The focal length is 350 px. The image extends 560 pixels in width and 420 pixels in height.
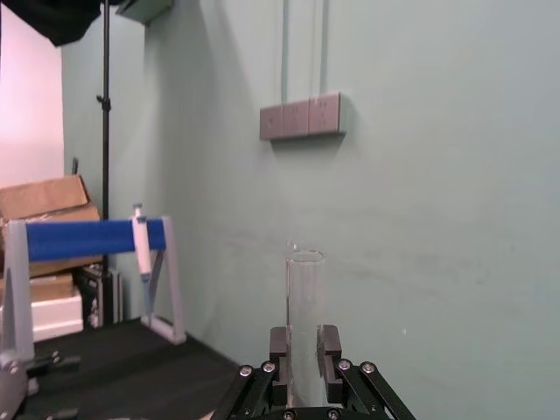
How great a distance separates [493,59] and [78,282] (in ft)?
6.549

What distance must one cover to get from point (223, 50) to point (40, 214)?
121.0 centimetres

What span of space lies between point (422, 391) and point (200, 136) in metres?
1.025

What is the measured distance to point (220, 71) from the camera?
3.771 feet

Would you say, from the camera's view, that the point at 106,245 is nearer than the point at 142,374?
No

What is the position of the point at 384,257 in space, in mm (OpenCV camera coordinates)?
(225, 94, 765)

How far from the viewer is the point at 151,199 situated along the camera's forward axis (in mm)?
1522

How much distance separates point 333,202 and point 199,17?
88.3 centimetres

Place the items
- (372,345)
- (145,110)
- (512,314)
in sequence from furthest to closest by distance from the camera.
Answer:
(145,110) > (372,345) > (512,314)

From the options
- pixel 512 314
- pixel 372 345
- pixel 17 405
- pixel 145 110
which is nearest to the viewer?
pixel 17 405

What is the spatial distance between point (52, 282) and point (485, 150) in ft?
6.037

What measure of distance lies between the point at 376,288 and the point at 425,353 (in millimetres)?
163

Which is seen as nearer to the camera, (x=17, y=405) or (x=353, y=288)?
(x=17, y=405)

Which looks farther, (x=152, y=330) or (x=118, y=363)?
(x=152, y=330)

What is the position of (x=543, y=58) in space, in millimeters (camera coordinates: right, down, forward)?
(429, -259, 562)

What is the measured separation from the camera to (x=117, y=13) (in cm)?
139.6

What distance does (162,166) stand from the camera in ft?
4.730

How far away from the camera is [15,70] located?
89.55 inches

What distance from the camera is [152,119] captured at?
1.488 m

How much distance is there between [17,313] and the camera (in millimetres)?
555

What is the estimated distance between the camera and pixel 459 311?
0.660 metres

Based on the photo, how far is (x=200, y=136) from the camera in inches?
48.90

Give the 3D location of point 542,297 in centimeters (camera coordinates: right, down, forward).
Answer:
(43.3, 13.7, 56.9)
